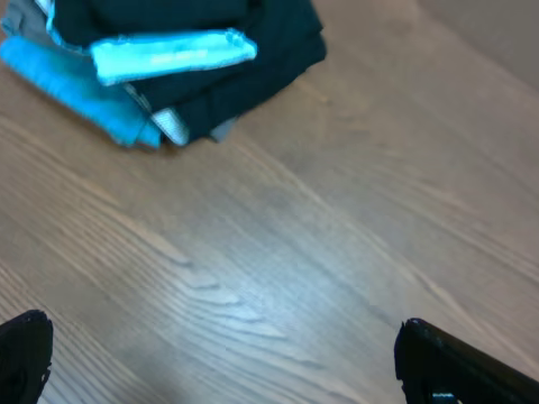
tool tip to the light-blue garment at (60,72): 37.8 cm
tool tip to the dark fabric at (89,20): 32.3 cm
